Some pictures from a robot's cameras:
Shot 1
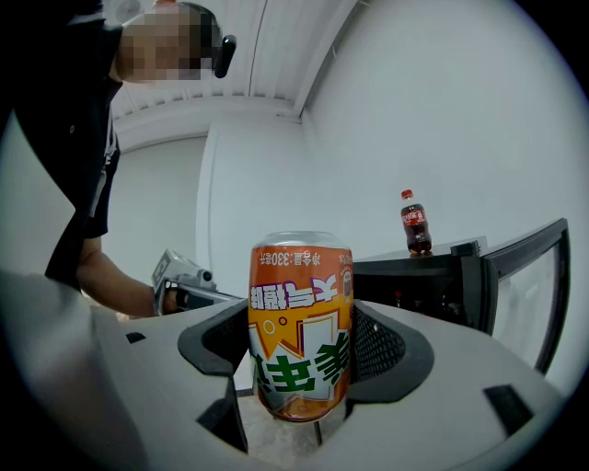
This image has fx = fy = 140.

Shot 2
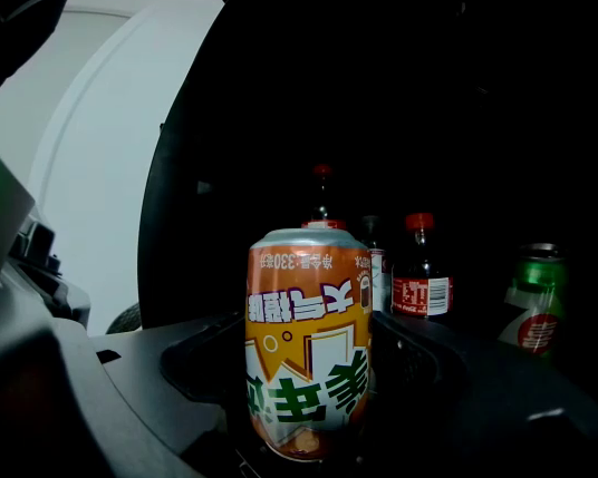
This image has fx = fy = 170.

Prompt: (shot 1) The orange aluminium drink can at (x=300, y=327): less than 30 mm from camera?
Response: No

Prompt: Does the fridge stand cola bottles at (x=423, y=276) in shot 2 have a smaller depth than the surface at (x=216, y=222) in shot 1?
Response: Yes

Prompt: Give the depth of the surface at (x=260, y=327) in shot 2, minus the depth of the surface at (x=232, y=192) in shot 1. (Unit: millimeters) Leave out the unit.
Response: -942

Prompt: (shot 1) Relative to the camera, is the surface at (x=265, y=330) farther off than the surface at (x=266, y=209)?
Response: No

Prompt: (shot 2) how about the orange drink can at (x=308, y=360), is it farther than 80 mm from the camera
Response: No

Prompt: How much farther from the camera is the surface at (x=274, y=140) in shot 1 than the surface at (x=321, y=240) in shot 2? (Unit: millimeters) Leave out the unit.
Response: 1156

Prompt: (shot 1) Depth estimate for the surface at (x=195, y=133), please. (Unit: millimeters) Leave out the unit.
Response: 1091

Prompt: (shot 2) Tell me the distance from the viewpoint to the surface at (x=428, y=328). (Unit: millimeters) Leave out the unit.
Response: 54

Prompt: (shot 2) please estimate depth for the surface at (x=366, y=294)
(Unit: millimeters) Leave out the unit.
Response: 70

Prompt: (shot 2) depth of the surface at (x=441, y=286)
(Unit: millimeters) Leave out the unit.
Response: 108

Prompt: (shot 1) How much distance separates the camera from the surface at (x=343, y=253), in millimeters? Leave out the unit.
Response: 72

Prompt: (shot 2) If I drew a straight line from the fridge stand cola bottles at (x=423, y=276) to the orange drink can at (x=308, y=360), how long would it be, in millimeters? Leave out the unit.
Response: 117

